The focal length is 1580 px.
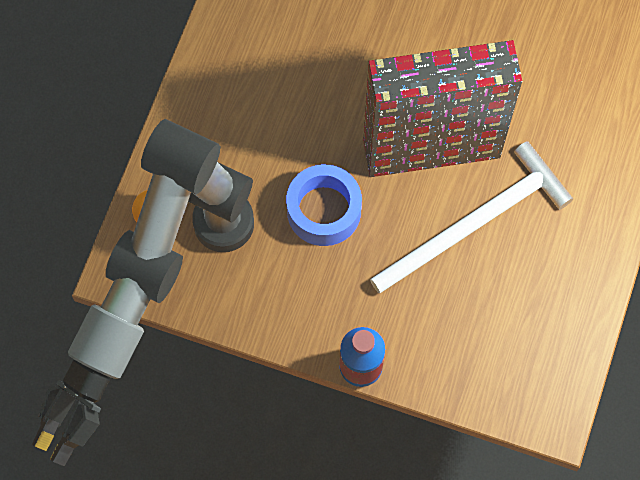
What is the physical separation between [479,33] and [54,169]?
1.202 meters

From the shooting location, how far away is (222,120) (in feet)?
7.807

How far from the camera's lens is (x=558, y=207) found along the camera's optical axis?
7.604 ft

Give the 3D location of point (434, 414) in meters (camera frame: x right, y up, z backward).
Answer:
(0.162, -0.247, -2.230)

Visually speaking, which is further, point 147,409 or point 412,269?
point 147,409

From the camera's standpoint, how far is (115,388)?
315.1cm

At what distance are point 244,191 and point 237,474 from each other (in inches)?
41.82

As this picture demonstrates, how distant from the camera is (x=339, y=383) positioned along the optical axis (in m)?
2.245

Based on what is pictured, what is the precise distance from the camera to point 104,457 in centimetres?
310.5

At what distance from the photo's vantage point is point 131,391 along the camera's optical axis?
10.331 feet

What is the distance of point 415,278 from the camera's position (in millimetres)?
2297

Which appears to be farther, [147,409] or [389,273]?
[147,409]

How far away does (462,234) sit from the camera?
2297 millimetres

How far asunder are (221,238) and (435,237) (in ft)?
1.021

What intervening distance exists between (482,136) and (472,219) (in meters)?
0.124

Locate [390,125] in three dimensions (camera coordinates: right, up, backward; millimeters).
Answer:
(97, 158, -2174)

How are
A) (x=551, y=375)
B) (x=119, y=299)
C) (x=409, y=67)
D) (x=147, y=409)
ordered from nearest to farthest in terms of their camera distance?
(x=119, y=299) < (x=409, y=67) < (x=551, y=375) < (x=147, y=409)
